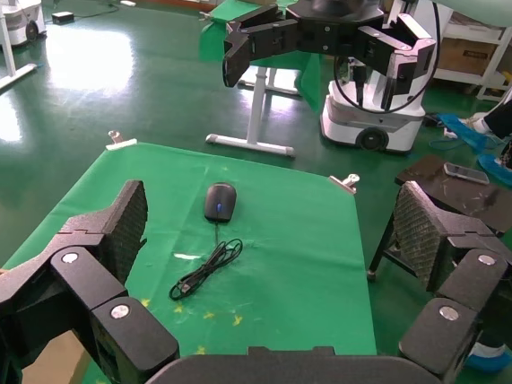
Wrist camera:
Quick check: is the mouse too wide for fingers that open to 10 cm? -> No
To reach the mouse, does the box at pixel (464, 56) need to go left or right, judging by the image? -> Left
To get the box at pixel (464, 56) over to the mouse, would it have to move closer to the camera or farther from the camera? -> Closer
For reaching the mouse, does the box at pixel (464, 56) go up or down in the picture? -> Down
